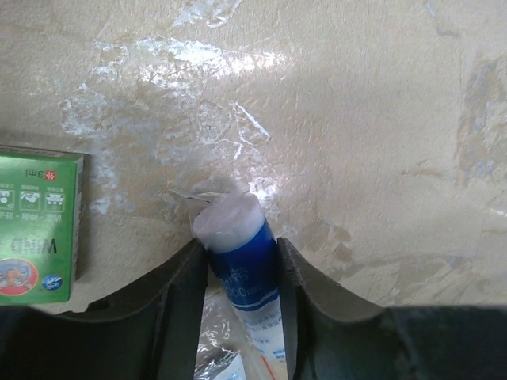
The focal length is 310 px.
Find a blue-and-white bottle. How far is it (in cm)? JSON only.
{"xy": [234, 229], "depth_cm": 12.7}
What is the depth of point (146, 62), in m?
0.125
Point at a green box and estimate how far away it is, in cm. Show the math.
Pixel: (36, 225)
Edges: (41, 150), (41, 303)
Apparent size = 303 - 150 = 153 px
Physical size ≈ 5.9 cm
Distance from the camera = focal length · physical size / apparent size = 310 · 5.9 / 153 = 12.0 cm
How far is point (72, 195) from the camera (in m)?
0.113
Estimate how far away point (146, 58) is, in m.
0.124
